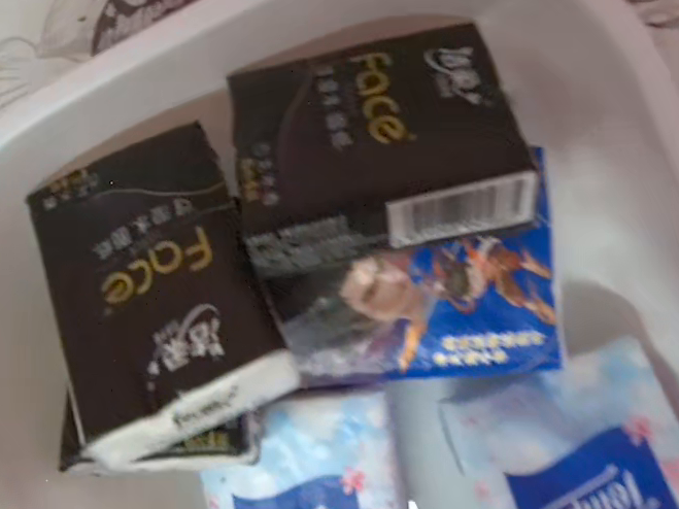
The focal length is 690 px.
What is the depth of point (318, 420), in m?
0.176
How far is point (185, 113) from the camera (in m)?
0.172
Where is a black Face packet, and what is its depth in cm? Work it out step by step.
Location: (174, 351)
Opposite edges: (97, 160), (198, 432)
Span in pixels = sqrt((198 - 97)^2 + (432 - 160)^2) = 290 px
Physical span ≈ 6.5 cm
Distance from the camera = focal length * physical span / span in pixels = 690 * 6.5 / 290 = 15.5 cm
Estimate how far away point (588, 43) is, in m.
0.139
